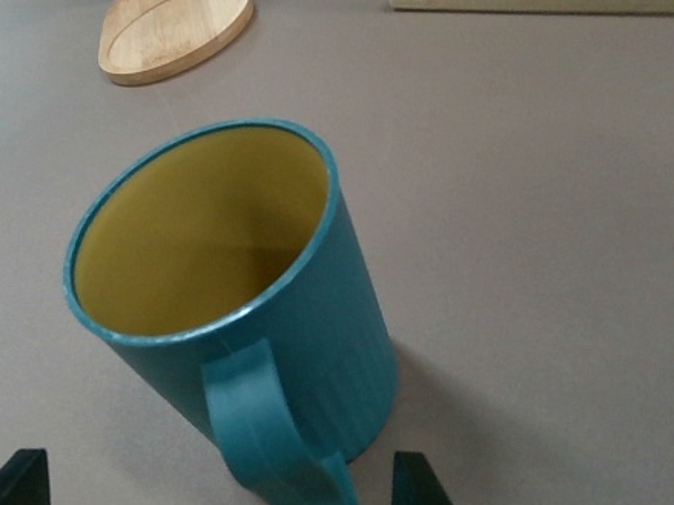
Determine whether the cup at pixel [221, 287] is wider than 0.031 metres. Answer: yes
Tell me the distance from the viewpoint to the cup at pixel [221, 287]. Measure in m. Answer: 0.227 metres
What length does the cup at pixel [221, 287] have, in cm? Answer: 11.9 centimetres
